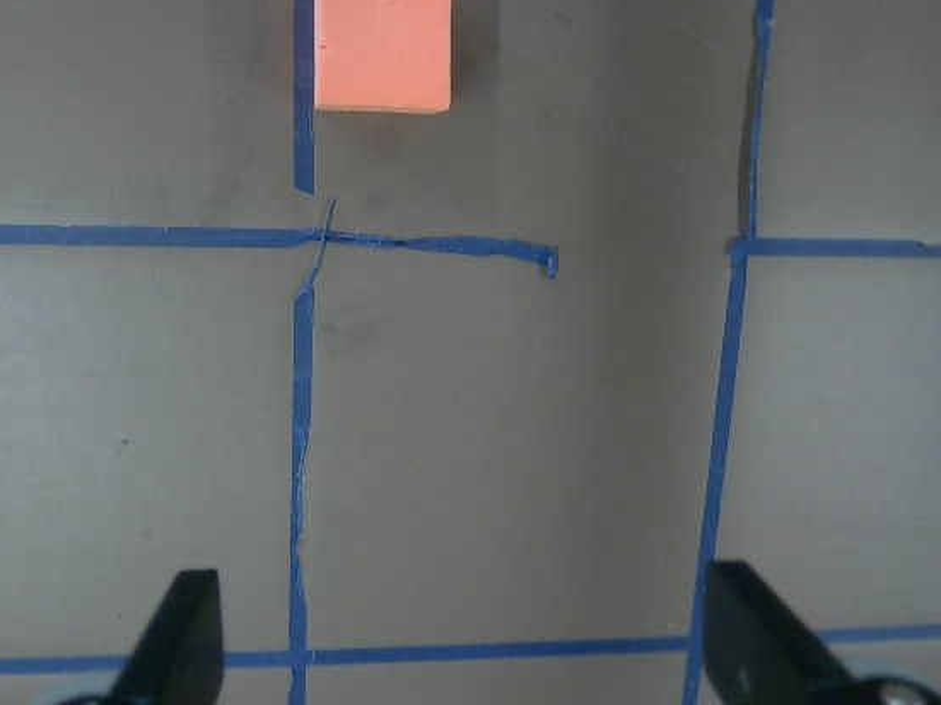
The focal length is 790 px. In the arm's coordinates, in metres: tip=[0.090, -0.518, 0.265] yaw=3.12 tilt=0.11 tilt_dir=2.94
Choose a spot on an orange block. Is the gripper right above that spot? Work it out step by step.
Orange block: at (381, 5)
Spot straight below the gripper: (371, 347)
Error right in the image: about 0.004 m
Error up in the image: about 0.159 m
Image right, in the arm's axes = (cos(yaw), sin(yaw)) = (cos(3.12), sin(3.12)) = (-1.000, 0.022)
Image up, in the arm's axes = (-sin(yaw), cos(yaw)) = (-0.022, -1.000)
Move = error right * image right + error up * image up = 0.004 * (-1.000, 0.022) + 0.159 * (-0.022, -1.000) = (-0.007, -0.159) m
Target = tip + move = (0.090, -0.518) + (-0.007, -0.159) = (0.083, -0.677) m
Distance to move = sqrt((-0.007)^2 + (-0.159)^2) = 0.159 m
Lined up (within 0.02 m)? 0.159 >= 0.02, so no
